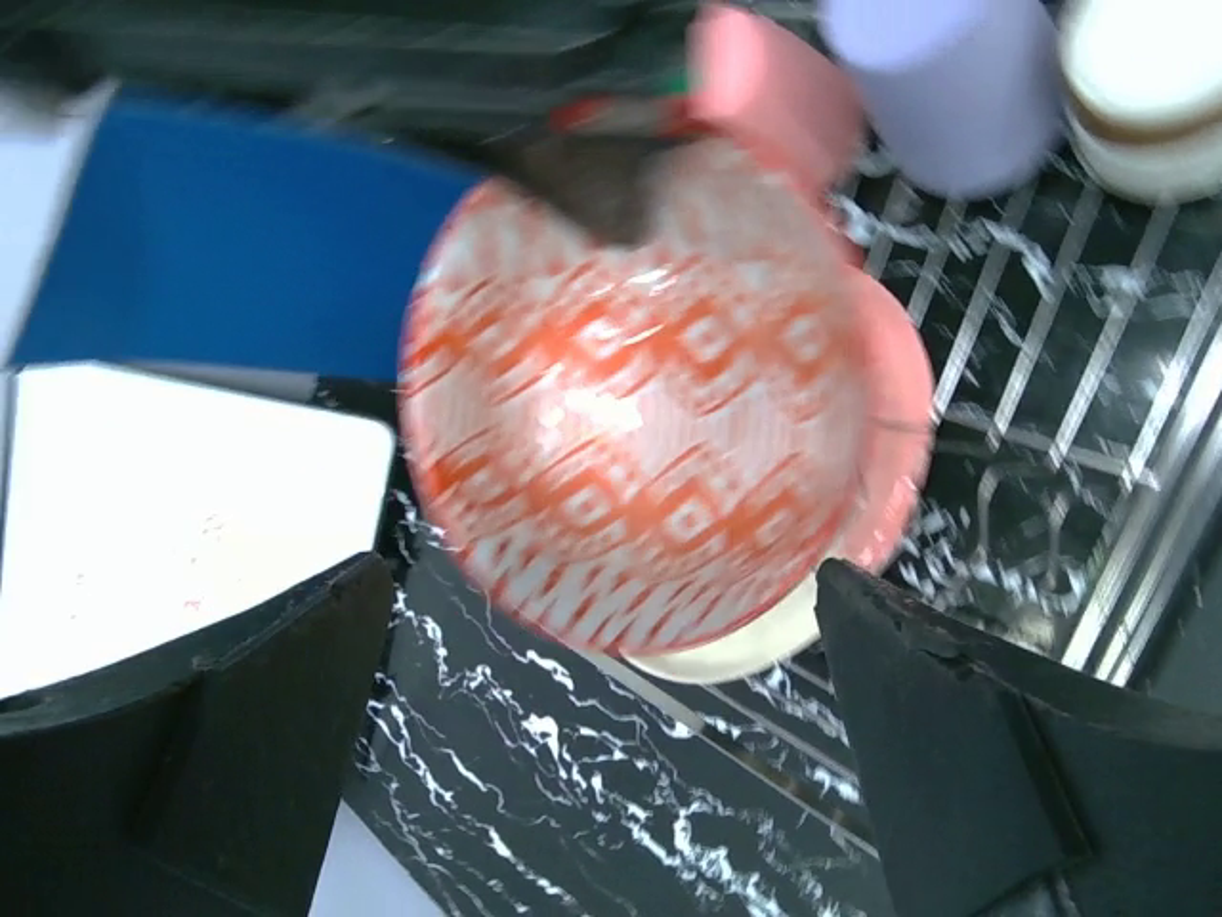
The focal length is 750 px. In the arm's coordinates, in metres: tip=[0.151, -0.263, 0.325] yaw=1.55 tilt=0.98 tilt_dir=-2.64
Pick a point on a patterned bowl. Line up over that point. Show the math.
Patterned bowl: at (634, 421)
Going straight down, the gripper lands at: (728, 531)
Offset right in the picture: about -0.028 m
Offset up in the picture: about 0.028 m
Picture right, in the arm's axes = (cos(yaw), sin(yaw)) = (cos(1.55), sin(1.55)) = (0.021, 1.000)
Picture up, in the arm's axes = (-sin(yaw), cos(yaw)) = (-1.000, 0.021)
Move = offset right * picture right + offset up * picture up = -0.028 * (0.021, 1.000) + 0.028 * (-1.000, 0.021) = (-0.029, -0.027) m
New position = tip + move = (0.151, -0.263) + (-0.029, -0.027) = (0.122, -0.290) m
Distance to move = sqrt((-0.029)^2 + (-0.027)^2) = 0.040 m
Lined up before moving (within 0.02 m)? 0.040 >= 0.02, so no
